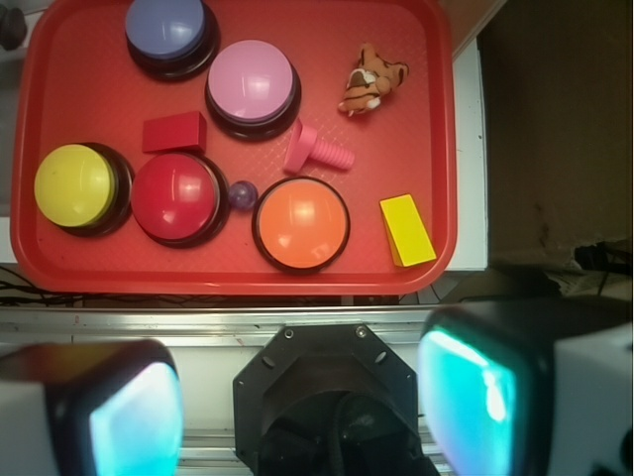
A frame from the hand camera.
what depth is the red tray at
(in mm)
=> 311 mm
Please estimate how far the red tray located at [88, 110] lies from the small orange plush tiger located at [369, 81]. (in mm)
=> 273 mm
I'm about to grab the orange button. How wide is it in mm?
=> 85 mm
